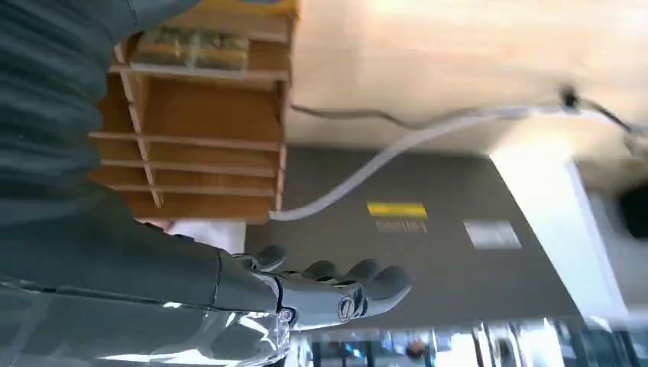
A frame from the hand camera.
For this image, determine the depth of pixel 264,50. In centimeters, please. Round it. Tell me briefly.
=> Relative to the camera, pixel 264,50 sits at a depth of 21 cm.
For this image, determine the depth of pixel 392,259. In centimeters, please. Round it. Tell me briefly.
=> Relative to the camera, pixel 392,259 sits at a depth of 35 cm.
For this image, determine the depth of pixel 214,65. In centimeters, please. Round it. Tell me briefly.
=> Relative to the camera, pixel 214,65 sits at a depth of 17 cm.
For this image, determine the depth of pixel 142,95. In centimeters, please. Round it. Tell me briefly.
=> Relative to the camera, pixel 142,95 sits at a depth of 24 cm.
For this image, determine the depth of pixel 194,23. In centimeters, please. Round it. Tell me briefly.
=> Relative to the camera, pixel 194,23 sits at a depth of 19 cm.
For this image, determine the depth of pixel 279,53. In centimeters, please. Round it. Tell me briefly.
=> Relative to the camera, pixel 279,53 sits at a depth of 21 cm.
